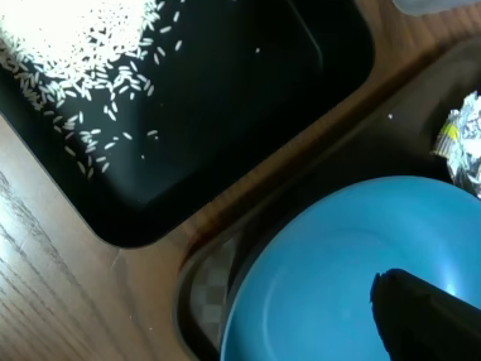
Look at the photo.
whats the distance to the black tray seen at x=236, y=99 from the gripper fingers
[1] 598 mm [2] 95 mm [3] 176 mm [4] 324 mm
[3] 176 mm

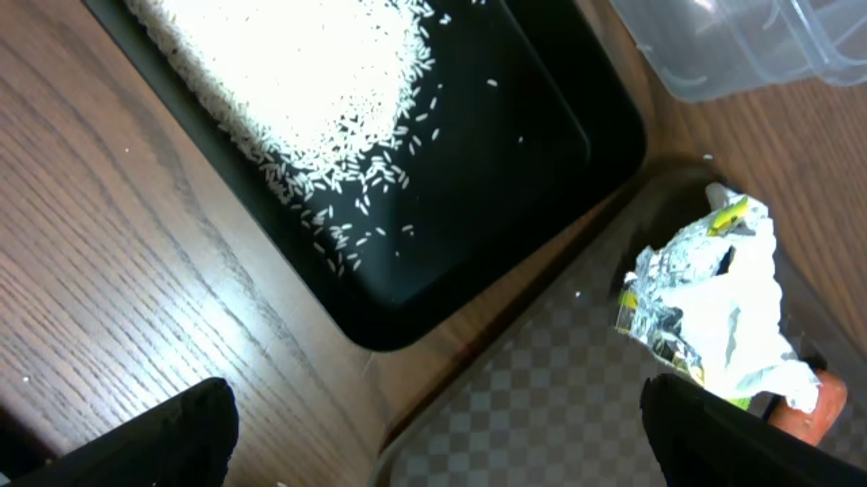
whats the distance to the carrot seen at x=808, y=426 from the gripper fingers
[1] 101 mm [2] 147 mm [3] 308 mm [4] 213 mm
[3] 308 mm

